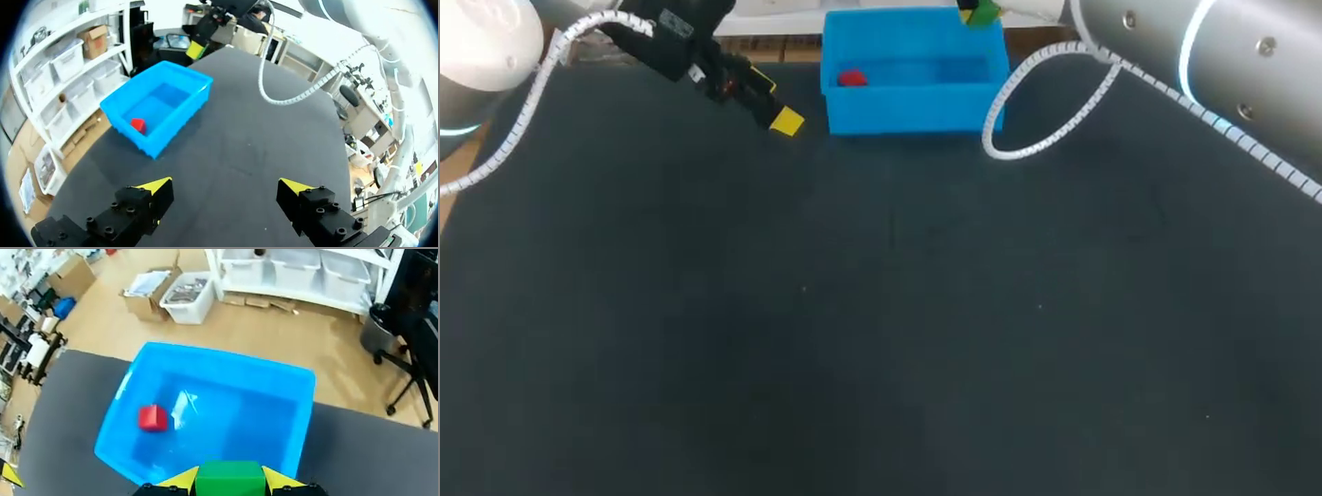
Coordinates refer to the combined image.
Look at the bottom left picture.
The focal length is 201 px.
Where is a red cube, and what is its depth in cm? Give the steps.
Pixel: (153, 418)
Edge pixels: (153, 404), (153, 432)
Size in the image = 432 - 404 = 28 px
Actual size: about 3.5 cm
Depth = focal length * actual size / size in the image = 201 * 3.5 / 28 = 25.1 cm
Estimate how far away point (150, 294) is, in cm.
118.7
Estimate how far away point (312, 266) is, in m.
0.929
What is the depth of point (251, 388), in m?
0.266
